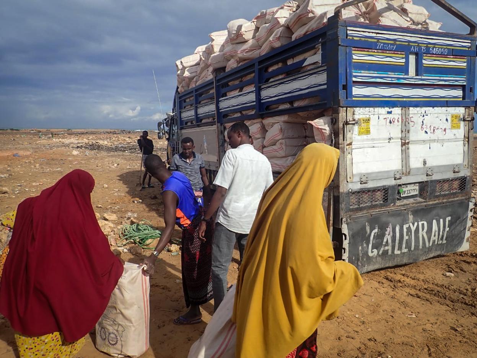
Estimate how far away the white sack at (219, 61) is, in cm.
530.5
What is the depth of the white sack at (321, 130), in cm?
314.8
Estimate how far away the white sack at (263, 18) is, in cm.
440.8
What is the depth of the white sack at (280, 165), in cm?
401.2
